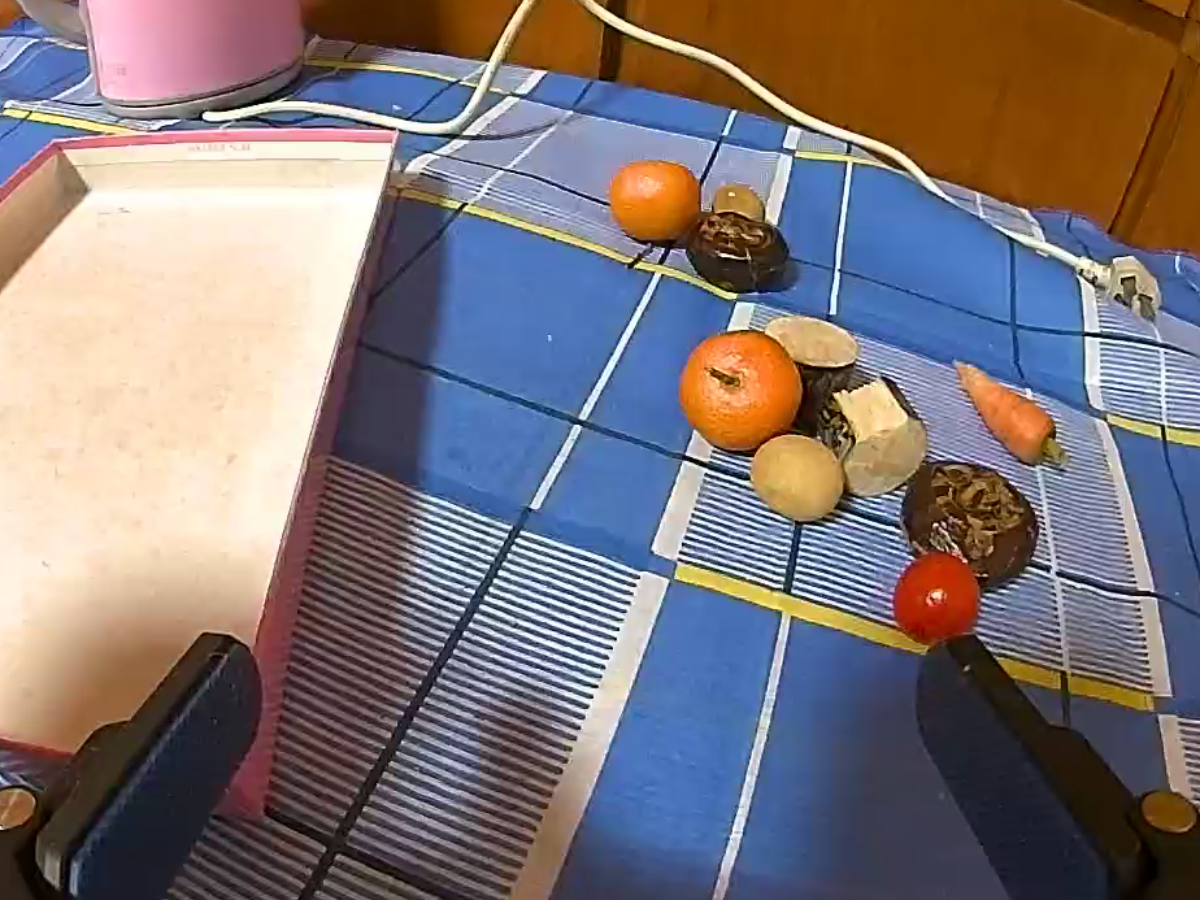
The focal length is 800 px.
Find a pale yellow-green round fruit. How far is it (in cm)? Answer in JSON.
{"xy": [795, 470], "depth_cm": 23.5}
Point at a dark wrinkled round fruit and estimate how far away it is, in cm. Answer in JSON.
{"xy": [968, 512], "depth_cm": 22.3}
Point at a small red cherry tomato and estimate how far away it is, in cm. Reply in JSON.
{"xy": [939, 594], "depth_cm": 20.1}
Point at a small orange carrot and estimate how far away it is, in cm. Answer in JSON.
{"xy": [1011, 417], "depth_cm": 27.9}
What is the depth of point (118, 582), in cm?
18.4
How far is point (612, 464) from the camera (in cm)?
25.3
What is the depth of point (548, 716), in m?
0.181
